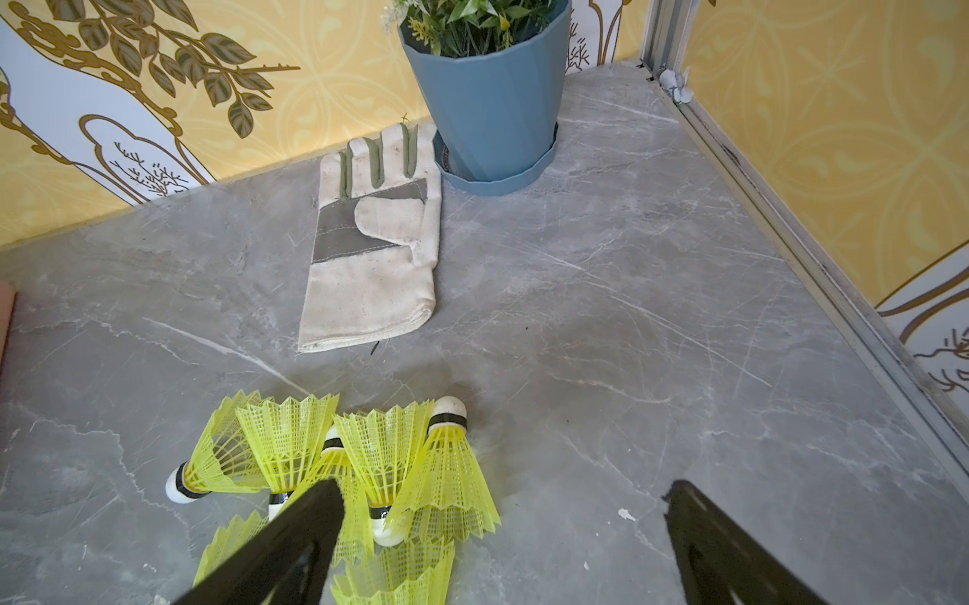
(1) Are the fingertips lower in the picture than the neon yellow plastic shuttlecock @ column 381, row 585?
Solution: no
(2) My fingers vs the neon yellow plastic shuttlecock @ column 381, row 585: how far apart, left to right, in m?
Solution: 0.068 metres left
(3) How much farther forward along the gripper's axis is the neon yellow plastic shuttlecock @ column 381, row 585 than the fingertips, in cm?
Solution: around 4.9 centimetres
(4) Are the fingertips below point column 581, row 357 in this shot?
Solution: yes
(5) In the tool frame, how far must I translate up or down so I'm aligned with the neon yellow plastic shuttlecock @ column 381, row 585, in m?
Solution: 0.141 metres down
